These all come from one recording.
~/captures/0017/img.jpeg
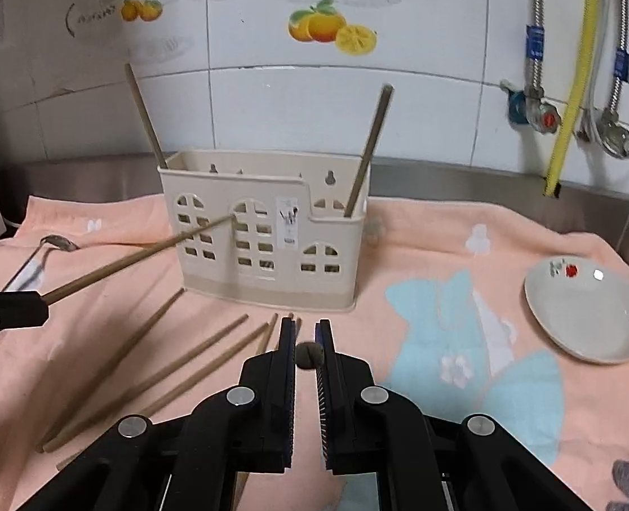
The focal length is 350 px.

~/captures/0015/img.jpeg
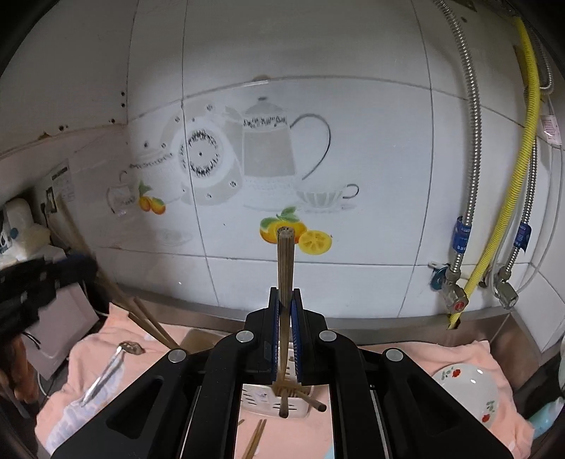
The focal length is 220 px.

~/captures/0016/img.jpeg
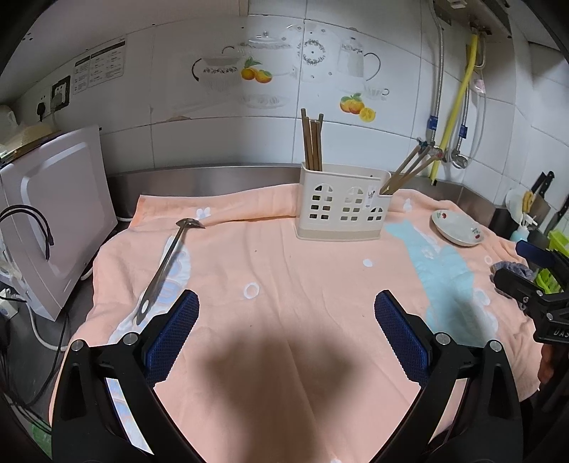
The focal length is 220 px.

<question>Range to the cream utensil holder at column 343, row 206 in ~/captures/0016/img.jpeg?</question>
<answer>40.2 cm</answer>
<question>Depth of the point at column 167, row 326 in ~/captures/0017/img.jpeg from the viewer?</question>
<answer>32.1 cm</answer>
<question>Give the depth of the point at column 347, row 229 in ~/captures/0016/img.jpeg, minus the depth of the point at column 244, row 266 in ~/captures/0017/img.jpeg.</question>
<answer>10.0 cm</answer>
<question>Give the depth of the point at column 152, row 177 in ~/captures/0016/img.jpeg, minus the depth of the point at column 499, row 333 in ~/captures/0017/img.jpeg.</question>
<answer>9.9 cm</answer>
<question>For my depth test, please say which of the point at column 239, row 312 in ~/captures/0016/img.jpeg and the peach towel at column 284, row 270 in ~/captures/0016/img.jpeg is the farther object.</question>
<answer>the peach towel at column 284, row 270 in ~/captures/0016/img.jpeg</answer>
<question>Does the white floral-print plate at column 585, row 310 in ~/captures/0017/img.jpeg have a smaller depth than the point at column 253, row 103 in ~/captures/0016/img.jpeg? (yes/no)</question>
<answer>yes</answer>
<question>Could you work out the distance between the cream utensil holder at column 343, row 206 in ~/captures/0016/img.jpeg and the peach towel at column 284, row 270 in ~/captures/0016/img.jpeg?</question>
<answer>16.2 cm</answer>
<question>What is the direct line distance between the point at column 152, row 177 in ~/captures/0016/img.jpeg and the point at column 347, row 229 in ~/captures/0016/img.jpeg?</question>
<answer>44.3 cm</answer>
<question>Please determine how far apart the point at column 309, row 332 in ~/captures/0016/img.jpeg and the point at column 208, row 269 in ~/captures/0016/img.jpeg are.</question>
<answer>18.7 cm</answer>
